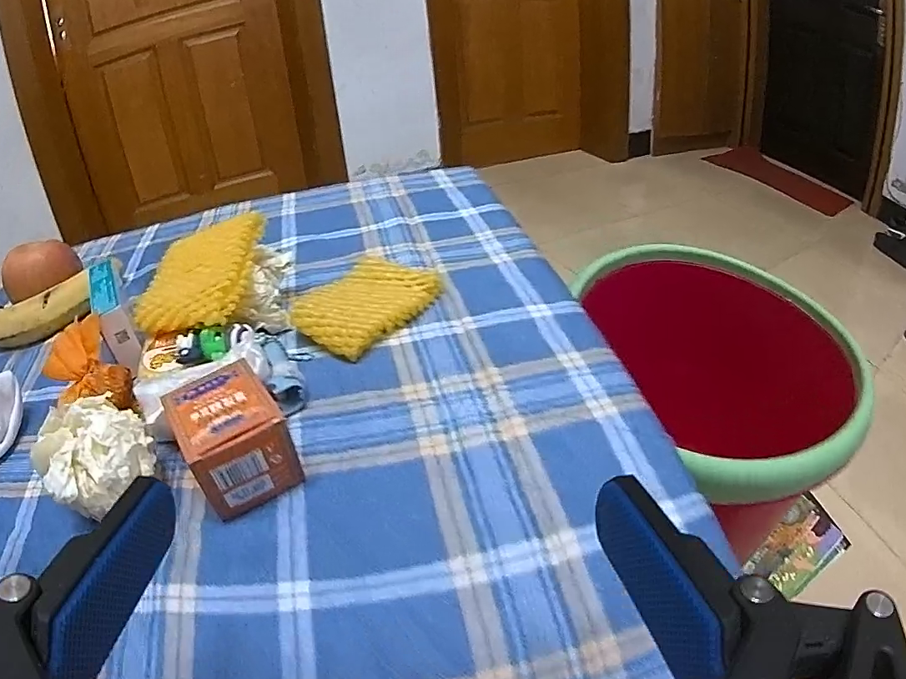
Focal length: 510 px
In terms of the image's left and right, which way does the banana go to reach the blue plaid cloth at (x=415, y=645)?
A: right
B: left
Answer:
A
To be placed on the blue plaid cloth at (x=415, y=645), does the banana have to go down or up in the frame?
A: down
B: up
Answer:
A
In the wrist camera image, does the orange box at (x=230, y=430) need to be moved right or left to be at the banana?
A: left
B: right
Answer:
A
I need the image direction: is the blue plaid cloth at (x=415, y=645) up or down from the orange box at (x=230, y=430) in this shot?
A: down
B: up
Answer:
A
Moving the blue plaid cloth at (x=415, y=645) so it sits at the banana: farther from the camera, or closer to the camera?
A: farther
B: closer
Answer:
A
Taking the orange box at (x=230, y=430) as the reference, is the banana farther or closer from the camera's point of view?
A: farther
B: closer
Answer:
A
